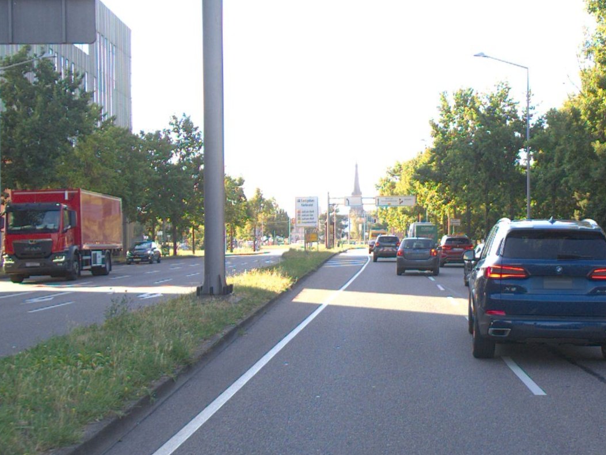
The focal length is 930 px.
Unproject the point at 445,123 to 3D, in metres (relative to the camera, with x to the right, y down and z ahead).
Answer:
(10.83, -7.52, 69.98)

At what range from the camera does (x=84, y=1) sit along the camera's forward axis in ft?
62.5

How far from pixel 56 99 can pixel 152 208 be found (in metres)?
29.9

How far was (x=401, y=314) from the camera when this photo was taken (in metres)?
18.5

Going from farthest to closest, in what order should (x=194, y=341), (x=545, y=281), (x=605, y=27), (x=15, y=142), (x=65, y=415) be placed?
(x=15, y=142), (x=605, y=27), (x=194, y=341), (x=545, y=281), (x=65, y=415)

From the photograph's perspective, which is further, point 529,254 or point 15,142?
point 15,142

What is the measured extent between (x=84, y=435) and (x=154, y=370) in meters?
2.83

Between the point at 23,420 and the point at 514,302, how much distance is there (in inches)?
226

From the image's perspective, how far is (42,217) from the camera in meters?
38.4

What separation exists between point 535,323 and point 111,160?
170 ft

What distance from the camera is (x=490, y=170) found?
168ft

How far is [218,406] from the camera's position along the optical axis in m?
8.51

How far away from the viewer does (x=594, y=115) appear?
2935cm

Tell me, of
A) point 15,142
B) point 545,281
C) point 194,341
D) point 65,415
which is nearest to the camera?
point 65,415

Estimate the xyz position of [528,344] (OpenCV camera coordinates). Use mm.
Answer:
(2554, 1268, 10385)

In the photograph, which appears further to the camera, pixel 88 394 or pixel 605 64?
pixel 605 64

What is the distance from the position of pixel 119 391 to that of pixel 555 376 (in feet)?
16.4

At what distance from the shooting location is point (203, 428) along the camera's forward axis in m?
7.54

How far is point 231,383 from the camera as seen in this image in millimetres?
9815

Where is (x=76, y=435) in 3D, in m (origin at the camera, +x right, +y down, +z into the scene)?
(-1.46, 1.29, 6.23)

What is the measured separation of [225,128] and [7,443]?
13.1 meters

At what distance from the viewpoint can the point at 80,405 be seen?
7.34 meters

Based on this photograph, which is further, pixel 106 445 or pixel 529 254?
pixel 529 254
